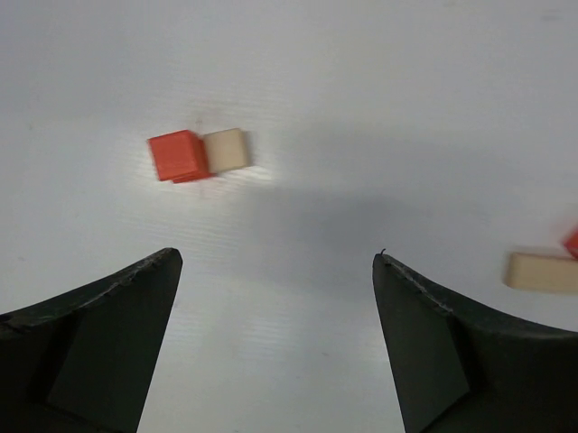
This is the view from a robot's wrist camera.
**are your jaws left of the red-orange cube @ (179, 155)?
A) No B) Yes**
A

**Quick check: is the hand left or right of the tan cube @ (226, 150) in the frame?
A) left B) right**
B

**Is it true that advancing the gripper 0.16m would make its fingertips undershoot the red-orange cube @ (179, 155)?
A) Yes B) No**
B

